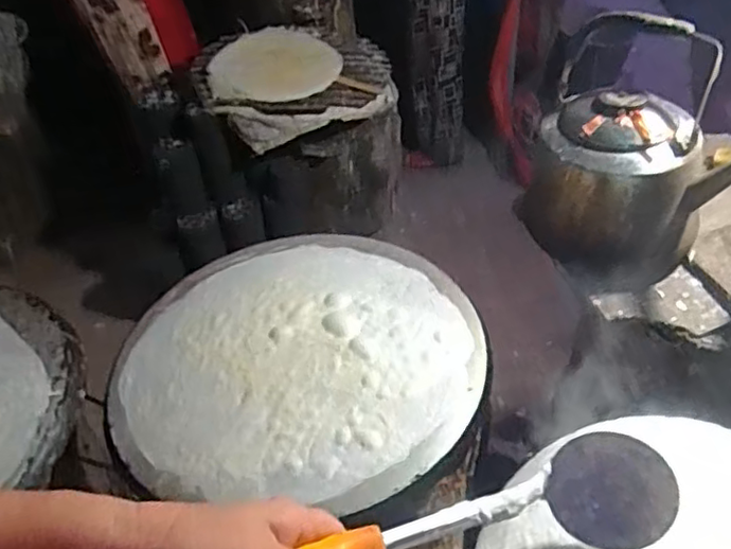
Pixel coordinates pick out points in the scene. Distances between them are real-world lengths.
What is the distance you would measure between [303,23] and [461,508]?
1731 mm

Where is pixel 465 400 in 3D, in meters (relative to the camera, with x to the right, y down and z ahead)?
(0.101, 0.122, 0.674)

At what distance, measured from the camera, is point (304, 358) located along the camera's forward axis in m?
0.71

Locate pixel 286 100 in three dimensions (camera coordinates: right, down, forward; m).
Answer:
(-0.187, -0.420, 1.601)

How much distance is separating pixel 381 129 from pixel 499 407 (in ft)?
2.73

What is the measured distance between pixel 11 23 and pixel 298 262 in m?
1.73

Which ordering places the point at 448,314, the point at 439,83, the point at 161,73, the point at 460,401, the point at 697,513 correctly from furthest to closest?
the point at 439,83, the point at 161,73, the point at 448,314, the point at 460,401, the point at 697,513

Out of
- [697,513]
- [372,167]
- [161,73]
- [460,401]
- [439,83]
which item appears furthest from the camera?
[439,83]

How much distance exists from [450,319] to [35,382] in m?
0.42

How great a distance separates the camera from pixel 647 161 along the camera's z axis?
690 millimetres

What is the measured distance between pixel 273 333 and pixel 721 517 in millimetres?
452

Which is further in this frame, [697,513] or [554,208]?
[554,208]

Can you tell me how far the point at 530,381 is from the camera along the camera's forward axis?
1.86 m

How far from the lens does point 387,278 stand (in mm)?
806

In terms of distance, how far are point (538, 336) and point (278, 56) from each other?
1.02 metres

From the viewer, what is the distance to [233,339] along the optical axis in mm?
736

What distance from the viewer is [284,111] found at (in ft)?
5.24

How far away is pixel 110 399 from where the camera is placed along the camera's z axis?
0.72 meters

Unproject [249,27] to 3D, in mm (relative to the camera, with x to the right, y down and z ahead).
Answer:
(-345, -742, 1981)

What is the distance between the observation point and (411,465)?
62.2 cm

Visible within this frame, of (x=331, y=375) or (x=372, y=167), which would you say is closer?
(x=331, y=375)

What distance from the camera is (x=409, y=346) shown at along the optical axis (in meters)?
0.72
